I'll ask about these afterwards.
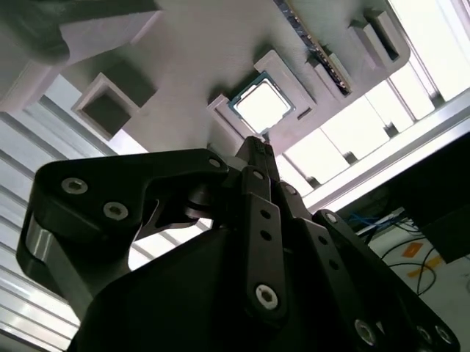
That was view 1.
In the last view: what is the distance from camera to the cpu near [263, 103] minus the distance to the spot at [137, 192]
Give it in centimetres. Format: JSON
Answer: {"answer_cm": 13.2}
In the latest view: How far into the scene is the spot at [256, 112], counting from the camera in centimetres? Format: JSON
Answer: {"answer_cm": 22.0}
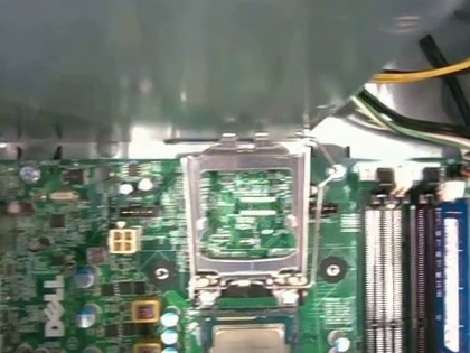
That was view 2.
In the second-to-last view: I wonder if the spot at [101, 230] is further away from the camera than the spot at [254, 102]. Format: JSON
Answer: {"answer": false}
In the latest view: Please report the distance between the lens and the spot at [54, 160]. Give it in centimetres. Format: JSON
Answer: {"answer_cm": 19.7}
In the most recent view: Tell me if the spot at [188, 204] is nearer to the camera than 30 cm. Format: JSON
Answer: {"answer": true}
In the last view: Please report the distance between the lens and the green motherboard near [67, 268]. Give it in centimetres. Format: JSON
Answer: {"answer_cm": 19.3}
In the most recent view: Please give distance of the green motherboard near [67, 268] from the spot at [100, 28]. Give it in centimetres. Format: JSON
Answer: {"answer_cm": 14.5}
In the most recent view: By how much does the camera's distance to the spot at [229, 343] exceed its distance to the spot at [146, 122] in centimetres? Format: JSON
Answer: {"answer_cm": 2.7}
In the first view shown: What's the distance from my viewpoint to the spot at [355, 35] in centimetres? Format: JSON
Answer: {"answer_cm": 19.9}
